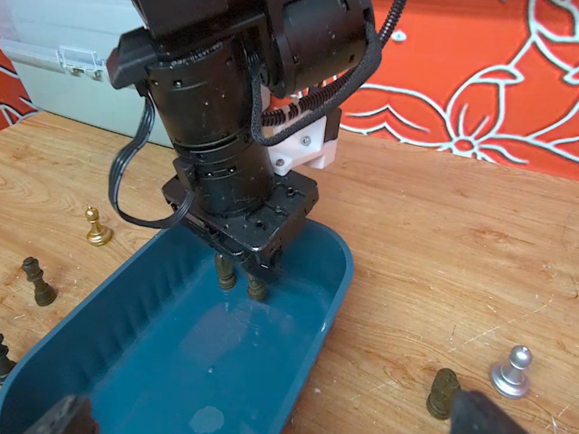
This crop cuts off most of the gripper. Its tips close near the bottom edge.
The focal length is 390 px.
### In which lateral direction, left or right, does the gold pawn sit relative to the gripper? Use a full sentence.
Measured against the claw, the gold pawn lies left.

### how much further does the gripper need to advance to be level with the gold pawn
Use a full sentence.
The axial distance from the jaws to the gold pawn is 0.313 m.

